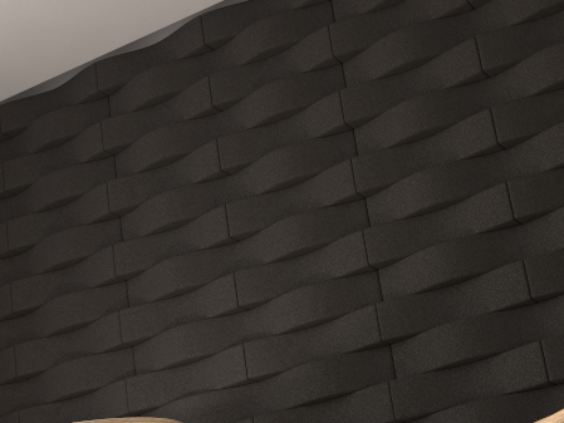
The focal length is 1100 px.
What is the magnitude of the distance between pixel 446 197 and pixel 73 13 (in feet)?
4.04

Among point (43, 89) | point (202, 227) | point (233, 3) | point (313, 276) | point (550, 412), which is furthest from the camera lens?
point (43, 89)

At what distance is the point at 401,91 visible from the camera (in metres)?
2.89

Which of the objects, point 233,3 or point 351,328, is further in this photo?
point 233,3

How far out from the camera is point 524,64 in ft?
8.86

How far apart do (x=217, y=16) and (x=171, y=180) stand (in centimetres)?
49

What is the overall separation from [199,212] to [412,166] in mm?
660

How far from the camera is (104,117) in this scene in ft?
11.3

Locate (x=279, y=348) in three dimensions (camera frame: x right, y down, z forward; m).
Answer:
(-0.01, 0.36, 2.89)

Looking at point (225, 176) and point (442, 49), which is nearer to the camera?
point (442, 49)

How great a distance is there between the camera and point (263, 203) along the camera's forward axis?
9.94ft

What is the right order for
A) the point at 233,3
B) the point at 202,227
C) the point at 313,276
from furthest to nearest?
the point at 233,3 > the point at 202,227 > the point at 313,276

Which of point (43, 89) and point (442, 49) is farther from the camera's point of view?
point (43, 89)

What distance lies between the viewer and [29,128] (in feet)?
11.7

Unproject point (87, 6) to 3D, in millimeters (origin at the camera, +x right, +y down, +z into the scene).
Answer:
(-542, -574, 3195)

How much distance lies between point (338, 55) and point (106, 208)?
84cm

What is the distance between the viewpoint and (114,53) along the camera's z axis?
3.56m

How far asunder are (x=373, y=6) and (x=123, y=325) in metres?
1.13

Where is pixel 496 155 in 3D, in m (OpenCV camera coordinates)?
(0.53, -0.14, 2.71)

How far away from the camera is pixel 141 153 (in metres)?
3.29

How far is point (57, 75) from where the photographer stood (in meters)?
3.67

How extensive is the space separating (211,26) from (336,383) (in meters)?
1.14

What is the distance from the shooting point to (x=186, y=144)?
3215 mm
